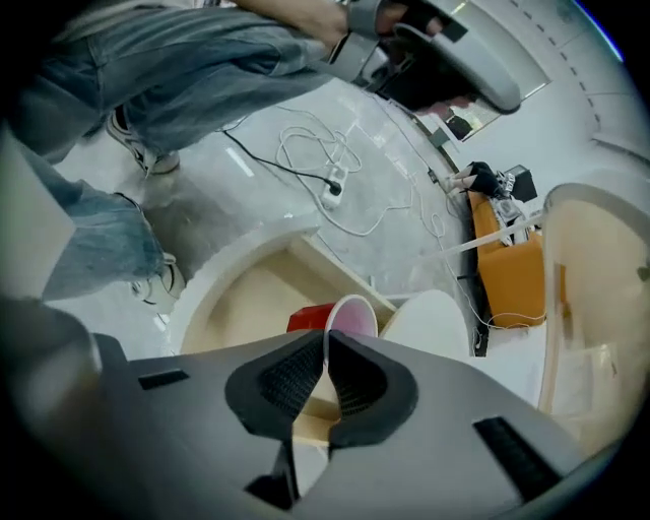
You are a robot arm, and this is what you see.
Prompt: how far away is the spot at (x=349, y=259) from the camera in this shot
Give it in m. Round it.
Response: 0.44

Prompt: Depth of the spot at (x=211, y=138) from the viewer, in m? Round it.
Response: 0.34

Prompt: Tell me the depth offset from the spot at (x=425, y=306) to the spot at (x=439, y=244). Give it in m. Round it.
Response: 0.53

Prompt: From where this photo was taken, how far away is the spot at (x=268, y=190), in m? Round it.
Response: 0.38

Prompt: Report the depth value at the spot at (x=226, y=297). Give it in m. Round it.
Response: 0.20

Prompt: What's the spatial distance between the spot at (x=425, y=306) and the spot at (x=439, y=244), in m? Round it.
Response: 0.72

